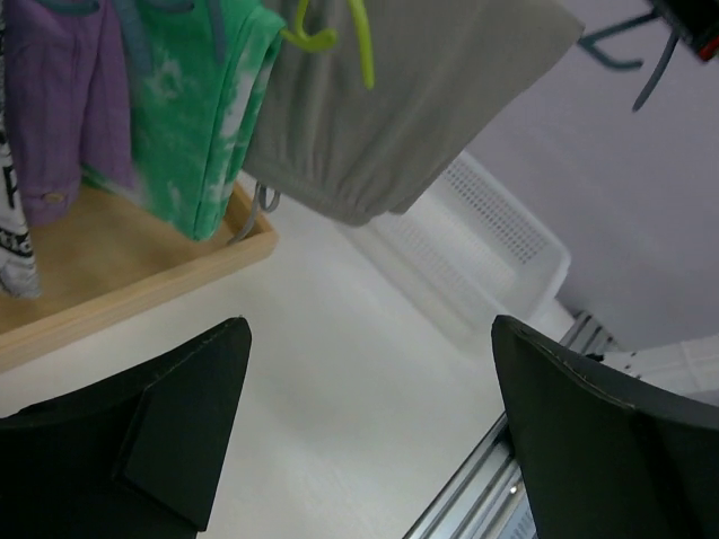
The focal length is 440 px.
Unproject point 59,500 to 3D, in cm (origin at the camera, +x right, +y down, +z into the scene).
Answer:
(-4.3, 3.3, 6.3)

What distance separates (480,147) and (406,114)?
2.067 ft

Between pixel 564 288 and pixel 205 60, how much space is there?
0.849 meters

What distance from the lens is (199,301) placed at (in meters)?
0.578

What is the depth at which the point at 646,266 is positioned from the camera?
31.66 inches

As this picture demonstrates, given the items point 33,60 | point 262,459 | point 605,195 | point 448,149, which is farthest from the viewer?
point 605,195

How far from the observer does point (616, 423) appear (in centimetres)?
7.1

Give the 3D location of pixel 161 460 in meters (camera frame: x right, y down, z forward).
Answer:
(-0.041, 0.039, 0.090)

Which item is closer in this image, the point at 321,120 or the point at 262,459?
the point at 321,120

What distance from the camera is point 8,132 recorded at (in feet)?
1.053

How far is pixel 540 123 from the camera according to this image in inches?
32.68

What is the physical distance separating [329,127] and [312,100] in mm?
28

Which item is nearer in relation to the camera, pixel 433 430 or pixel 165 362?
pixel 165 362

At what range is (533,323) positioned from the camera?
26.99 inches

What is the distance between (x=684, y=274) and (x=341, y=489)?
27.28 inches

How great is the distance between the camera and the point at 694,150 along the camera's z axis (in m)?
0.683

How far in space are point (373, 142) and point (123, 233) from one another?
379 mm

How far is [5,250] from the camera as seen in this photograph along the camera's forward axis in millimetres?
347

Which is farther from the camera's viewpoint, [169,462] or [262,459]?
[262,459]

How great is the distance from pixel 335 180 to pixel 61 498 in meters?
0.379

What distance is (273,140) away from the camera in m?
0.411

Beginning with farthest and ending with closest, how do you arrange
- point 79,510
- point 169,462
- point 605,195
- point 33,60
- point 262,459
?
point 605,195, point 262,459, point 33,60, point 169,462, point 79,510

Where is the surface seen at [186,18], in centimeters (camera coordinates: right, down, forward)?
(-11.2, -16.2, 28.4)
